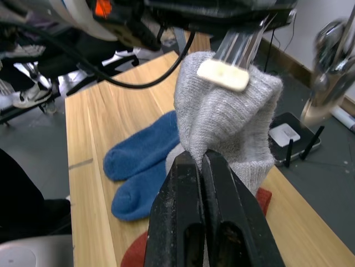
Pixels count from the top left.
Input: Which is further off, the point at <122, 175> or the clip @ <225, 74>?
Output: The point at <122, 175>.
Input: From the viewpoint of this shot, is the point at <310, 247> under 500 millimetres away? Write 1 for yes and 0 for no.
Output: 1
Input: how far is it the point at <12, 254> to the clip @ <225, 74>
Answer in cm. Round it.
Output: 35 centimetres.
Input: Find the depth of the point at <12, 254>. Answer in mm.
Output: 282 millimetres.
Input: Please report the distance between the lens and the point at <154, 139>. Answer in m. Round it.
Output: 0.37 metres.
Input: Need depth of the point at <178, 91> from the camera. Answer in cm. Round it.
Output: 10 centimetres.
